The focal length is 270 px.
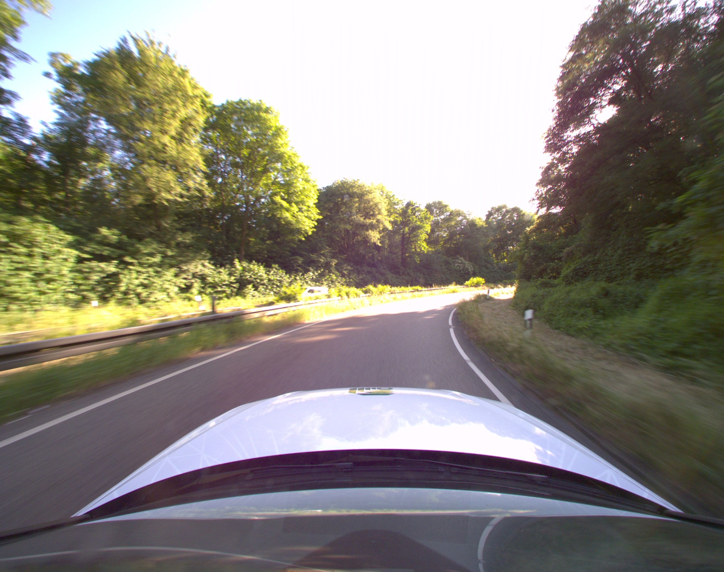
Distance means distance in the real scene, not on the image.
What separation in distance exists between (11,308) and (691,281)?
81.0ft

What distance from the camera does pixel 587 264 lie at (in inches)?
564

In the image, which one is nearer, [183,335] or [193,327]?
[183,335]

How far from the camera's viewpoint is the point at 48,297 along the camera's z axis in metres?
13.5

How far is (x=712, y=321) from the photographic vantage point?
16.5 ft

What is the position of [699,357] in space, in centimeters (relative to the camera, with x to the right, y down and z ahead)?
(606, 132, 495)

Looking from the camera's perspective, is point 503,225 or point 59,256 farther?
point 503,225

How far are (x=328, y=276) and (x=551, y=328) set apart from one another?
26.4 m

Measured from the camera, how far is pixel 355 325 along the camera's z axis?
1005cm

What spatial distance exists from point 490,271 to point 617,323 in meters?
65.1

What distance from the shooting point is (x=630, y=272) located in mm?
12280

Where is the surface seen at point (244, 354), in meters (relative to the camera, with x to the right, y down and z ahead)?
(-2.62, 1.47, 5.78)

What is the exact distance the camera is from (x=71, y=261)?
1486 cm

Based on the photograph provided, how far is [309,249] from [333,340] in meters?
29.7

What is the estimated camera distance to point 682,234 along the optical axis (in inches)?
219

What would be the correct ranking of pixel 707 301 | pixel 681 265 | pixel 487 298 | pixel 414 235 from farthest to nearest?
pixel 414 235
pixel 487 298
pixel 681 265
pixel 707 301

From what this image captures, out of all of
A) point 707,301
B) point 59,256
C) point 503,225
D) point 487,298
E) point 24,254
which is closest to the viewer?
point 707,301

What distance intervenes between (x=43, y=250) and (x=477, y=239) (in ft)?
222

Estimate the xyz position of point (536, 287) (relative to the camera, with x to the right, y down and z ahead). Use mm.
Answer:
(10024, 183, 15995)

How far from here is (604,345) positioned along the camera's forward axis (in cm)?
692

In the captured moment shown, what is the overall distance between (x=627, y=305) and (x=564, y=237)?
2444 centimetres

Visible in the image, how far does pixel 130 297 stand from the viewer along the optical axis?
16.6 meters
